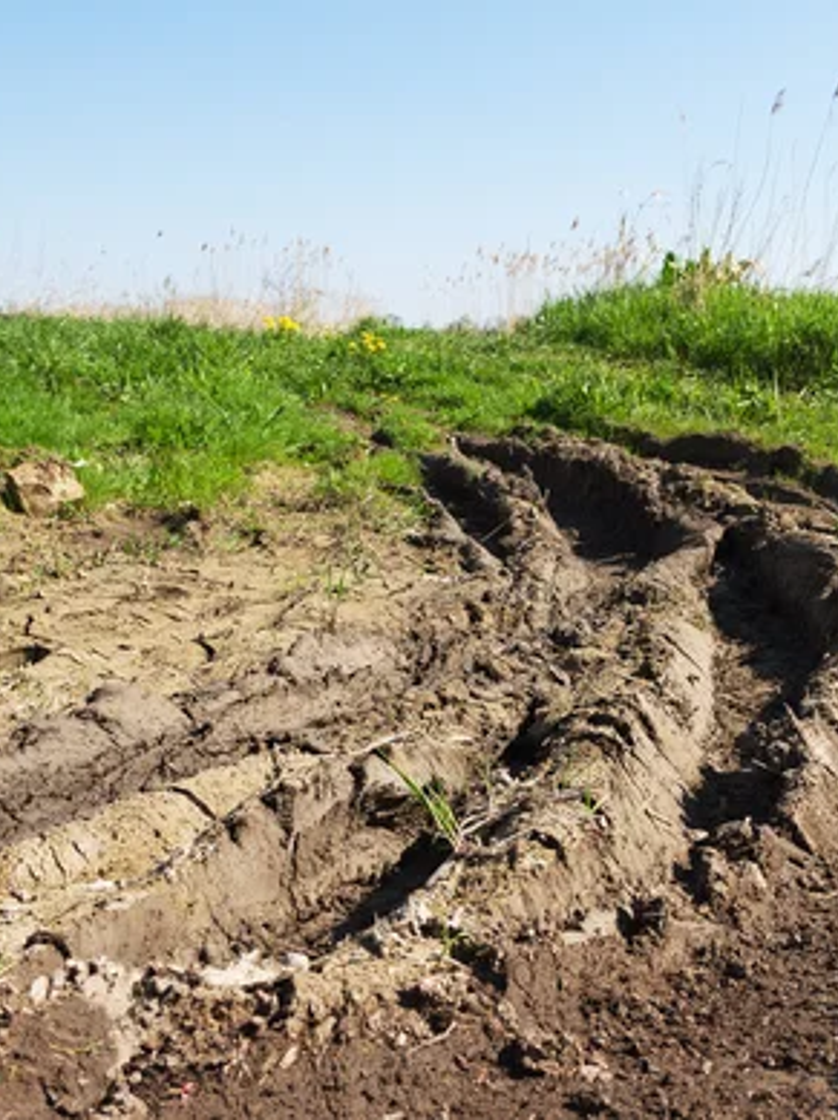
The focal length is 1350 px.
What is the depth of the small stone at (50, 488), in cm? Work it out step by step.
Opposite edges: (4, 489), (85, 490)
Physical span ≈ 34.0 cm
Span in pixels = √((85 - 4)² + (490 - 489)²) = 81 px
Depth = focal length × physical span / span in pixels = 1350 × 34.0 / 81 = 566.7 cm
